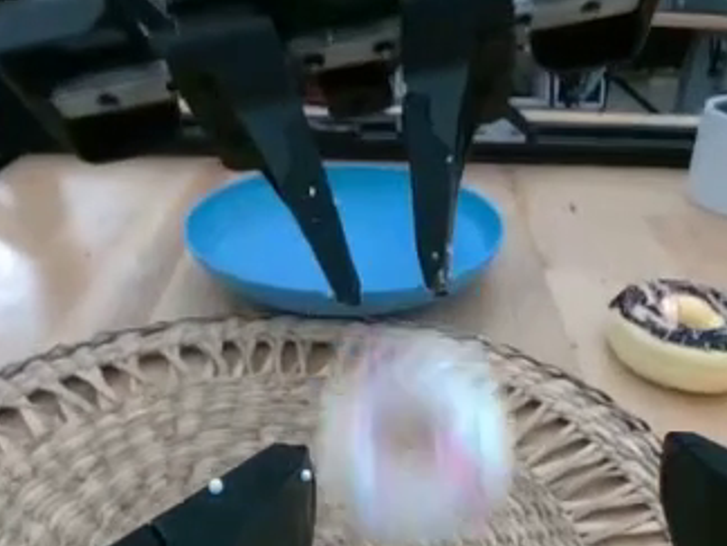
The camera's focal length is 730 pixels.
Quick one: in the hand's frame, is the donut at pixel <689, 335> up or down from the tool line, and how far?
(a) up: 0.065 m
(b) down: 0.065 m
b
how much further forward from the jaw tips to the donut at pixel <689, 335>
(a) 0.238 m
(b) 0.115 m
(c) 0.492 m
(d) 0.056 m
a
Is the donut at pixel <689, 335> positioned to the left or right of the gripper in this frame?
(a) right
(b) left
a
